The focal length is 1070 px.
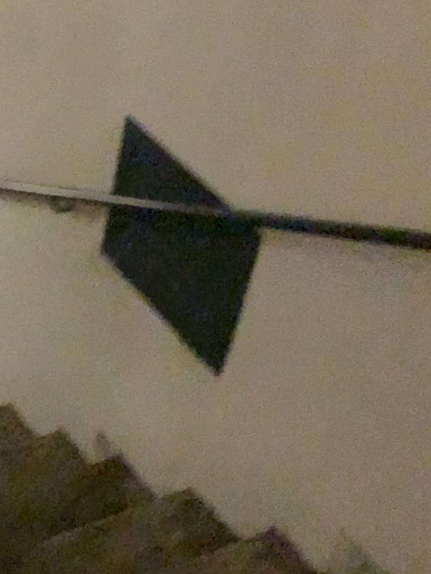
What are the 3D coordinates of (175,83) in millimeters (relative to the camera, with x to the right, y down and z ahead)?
(-102, -513, 2677)

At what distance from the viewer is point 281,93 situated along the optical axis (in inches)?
93.4

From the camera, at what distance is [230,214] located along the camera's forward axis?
8.62 ft

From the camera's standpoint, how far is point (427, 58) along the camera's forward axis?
79.4 inches

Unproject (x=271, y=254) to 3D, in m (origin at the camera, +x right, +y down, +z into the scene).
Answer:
(0.13, -0.08, 2.56)

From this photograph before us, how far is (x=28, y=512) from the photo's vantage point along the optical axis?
2.98 metres

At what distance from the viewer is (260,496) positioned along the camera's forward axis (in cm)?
281

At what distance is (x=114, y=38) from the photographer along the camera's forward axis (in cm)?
284

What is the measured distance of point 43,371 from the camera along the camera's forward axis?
361 cm

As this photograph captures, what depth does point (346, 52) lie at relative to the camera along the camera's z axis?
218 cm

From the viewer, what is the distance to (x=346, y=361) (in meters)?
2.43
